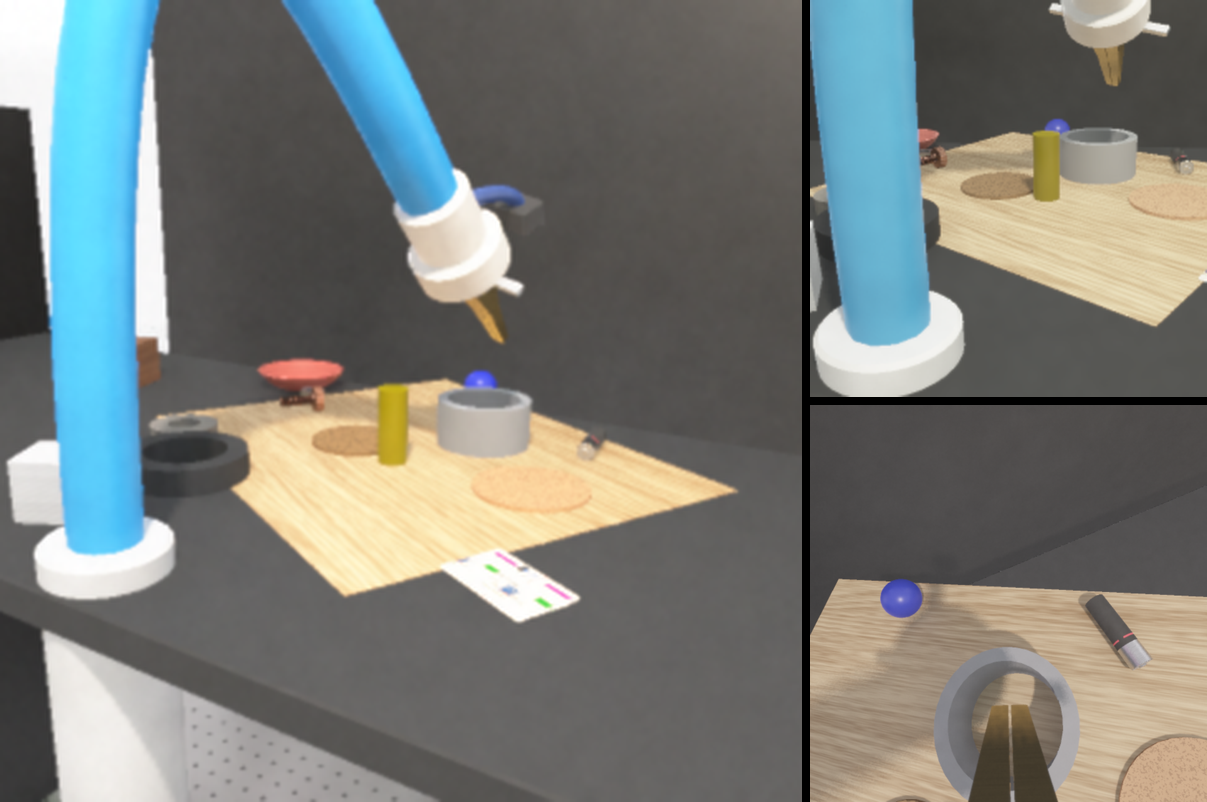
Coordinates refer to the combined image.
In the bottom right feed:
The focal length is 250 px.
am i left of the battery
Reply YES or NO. YES
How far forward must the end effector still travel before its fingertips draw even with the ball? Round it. ~15 centimeters
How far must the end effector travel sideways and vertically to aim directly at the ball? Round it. 10 centimeters left / 1 centimeter up
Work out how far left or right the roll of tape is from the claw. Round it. 3 centimeters left
